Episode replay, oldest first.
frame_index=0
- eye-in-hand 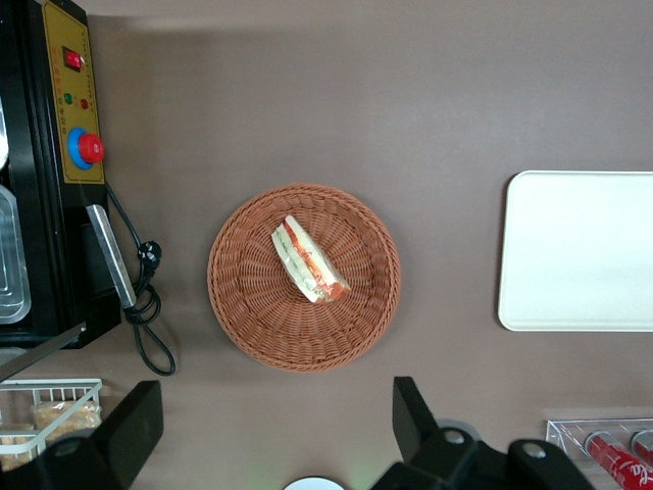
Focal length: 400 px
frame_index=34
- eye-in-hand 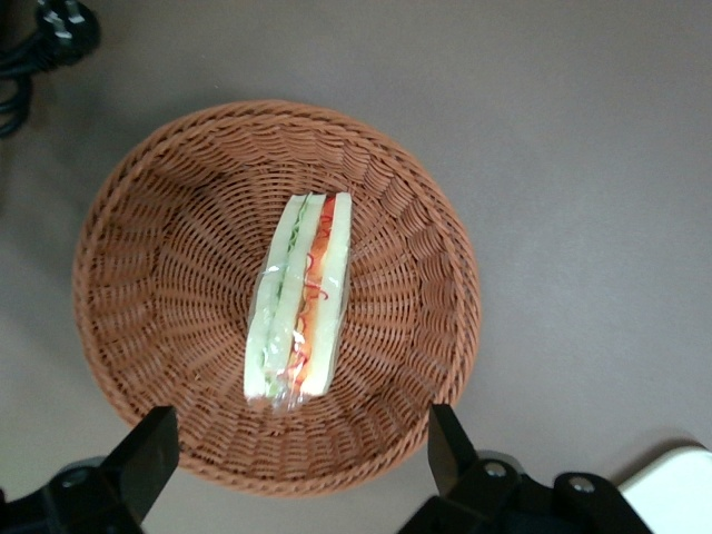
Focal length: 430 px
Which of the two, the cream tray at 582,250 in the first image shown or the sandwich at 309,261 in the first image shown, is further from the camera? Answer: cream tray
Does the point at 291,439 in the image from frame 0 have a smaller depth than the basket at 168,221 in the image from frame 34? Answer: No
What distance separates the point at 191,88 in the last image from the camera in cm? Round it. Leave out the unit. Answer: 33
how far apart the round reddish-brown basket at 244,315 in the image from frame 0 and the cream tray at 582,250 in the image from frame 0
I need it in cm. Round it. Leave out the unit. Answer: 56
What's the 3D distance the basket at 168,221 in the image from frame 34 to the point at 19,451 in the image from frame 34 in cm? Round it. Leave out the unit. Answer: 27
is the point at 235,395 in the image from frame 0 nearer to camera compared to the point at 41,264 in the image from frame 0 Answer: No
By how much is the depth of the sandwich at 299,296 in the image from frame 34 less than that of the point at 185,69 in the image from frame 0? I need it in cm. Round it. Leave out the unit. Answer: 35
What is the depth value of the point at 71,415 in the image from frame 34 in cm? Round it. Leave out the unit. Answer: 39
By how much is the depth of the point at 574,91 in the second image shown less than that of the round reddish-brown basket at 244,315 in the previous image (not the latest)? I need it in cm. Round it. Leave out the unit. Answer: 33
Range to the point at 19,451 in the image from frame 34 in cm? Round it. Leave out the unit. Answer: 40
